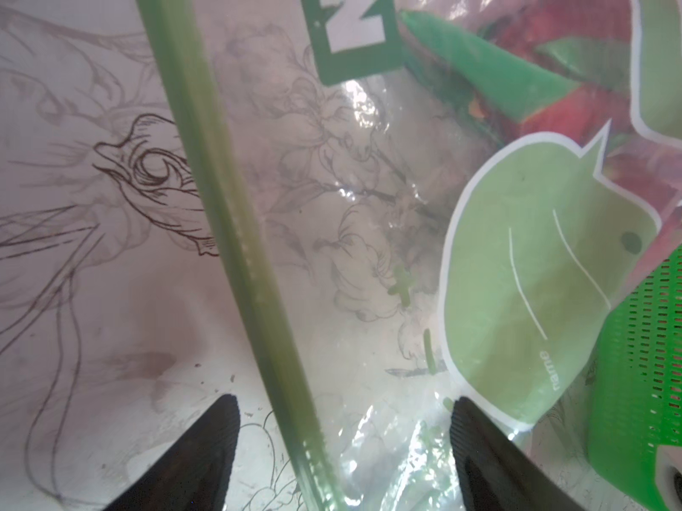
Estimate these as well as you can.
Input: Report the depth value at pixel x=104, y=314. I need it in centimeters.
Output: 9.6 cm
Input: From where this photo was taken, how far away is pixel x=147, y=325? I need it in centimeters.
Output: 10.2 cm
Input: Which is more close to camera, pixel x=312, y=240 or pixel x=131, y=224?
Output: pixel x=131, y=224
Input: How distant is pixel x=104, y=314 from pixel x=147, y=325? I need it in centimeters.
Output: 1.3 cm
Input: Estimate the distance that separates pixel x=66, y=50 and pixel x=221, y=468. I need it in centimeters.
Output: 12.9 cm
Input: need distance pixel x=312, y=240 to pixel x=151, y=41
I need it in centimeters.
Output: 8.9 cm
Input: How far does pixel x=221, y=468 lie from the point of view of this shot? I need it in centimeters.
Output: 8.6 cm
